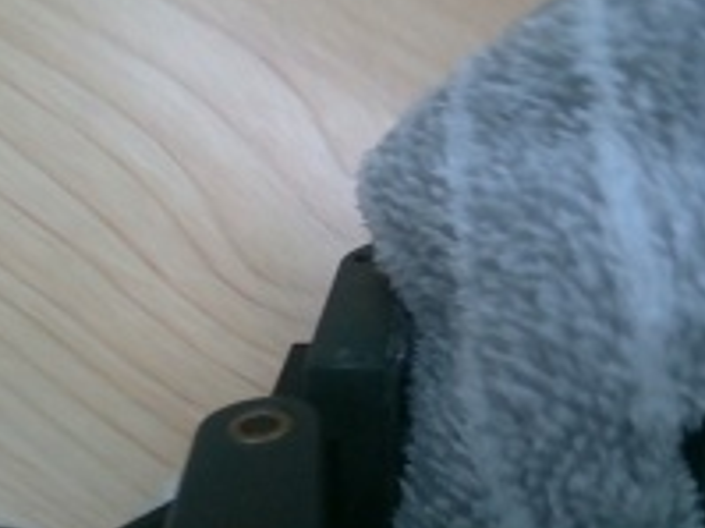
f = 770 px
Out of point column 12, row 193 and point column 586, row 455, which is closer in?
point column 586, row 455
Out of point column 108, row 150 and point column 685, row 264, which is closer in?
point column 685, row 264
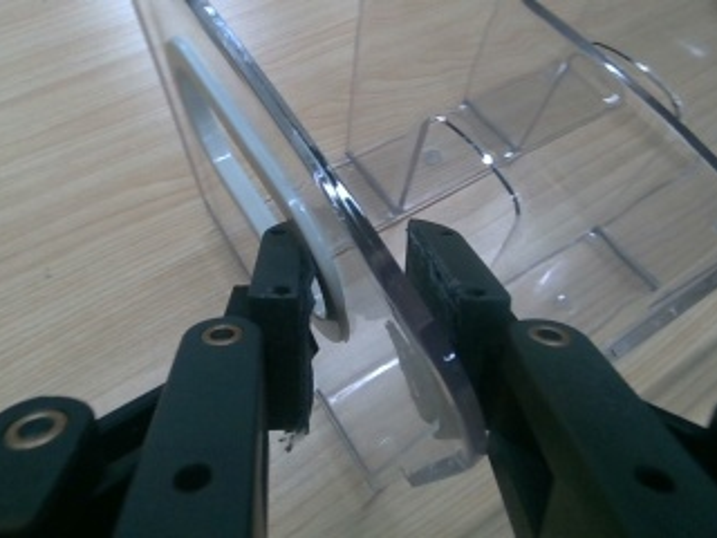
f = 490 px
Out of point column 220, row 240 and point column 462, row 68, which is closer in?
point column 220, row 240
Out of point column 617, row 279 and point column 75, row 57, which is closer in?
point column 617, row 279
